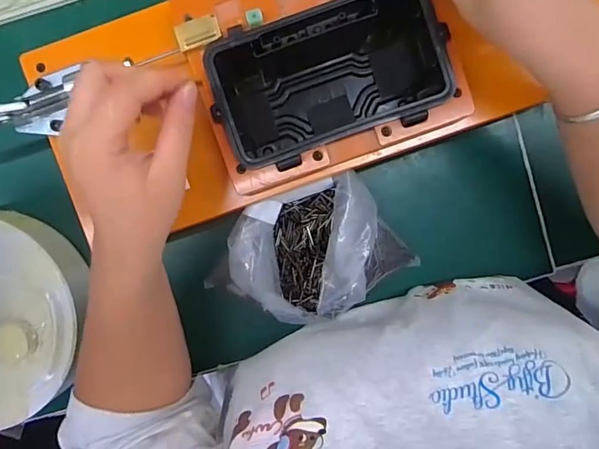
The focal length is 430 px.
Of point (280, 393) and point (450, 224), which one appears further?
point (450, 224)

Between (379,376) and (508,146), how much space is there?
0.899 feet

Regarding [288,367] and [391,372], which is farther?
[288,367]

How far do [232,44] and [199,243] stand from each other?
0.699 ft

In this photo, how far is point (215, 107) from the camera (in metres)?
0.330

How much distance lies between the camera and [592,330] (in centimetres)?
32.5

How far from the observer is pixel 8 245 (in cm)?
39.6

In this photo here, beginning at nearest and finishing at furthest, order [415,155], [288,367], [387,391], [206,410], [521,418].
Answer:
1. [521,418]
2. [387,391]
3. [288,367]
4. [206,410]
5. [415,155]

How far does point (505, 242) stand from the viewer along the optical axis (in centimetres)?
45.0

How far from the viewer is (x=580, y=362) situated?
0.294 m

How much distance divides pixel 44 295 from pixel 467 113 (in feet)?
1.301

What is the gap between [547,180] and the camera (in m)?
0.432

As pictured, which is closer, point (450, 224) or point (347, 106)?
point (347, 106)

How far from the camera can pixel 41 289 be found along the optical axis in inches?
15.62

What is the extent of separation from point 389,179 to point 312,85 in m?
0.123

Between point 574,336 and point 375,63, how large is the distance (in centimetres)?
27.3

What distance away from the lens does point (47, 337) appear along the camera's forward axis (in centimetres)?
39.8

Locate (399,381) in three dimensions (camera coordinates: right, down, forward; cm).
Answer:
(7.0, 11.0, 30.5)

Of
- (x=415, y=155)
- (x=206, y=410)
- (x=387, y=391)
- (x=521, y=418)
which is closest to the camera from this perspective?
(x=521, y=418)

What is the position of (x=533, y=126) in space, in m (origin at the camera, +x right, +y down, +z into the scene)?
(0.231, -0.097, 0.428)

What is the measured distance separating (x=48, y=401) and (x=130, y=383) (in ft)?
0.411

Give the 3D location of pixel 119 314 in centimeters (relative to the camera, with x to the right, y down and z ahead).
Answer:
(-12.8, 6.4, 30.7)

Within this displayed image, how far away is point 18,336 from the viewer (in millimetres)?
381
